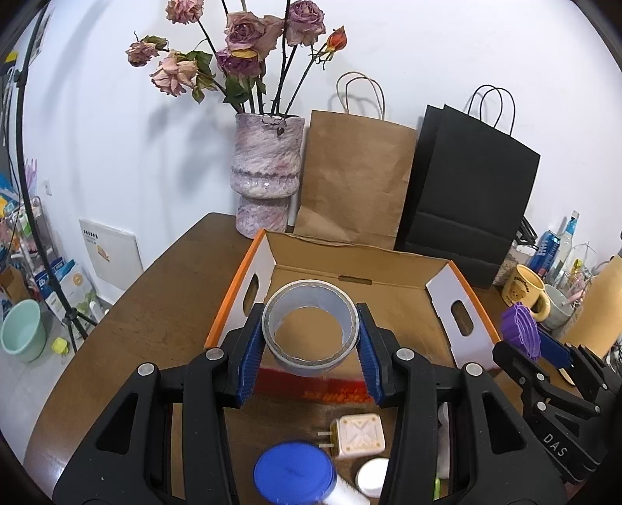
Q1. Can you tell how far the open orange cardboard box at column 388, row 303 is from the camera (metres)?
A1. 0.357

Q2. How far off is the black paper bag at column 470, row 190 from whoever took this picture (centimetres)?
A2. 34.9

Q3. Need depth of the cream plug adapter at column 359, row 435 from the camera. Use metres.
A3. 0.154

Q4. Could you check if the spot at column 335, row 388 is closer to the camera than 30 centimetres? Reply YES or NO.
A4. YES

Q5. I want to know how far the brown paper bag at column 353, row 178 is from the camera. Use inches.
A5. 16.5

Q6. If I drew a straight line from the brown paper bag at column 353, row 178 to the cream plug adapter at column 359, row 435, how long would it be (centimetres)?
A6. 39.0

